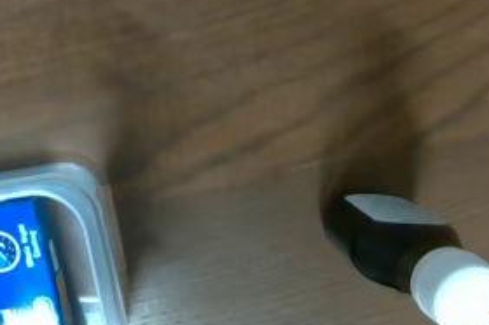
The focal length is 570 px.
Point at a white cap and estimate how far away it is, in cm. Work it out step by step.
Pixel: (456, 287)
Opposite edges: (432, 318), (487, 262)
Size in the image = √((487 - 432)² + (318 - 262)²) = 78 px
True size ≈ 2.9 cm
Depth = focal length × true size / size in the image = 570 × 2.9 / 78 = 21.2 cm
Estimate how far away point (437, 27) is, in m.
0.301
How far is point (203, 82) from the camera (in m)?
0.304
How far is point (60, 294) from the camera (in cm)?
29.4
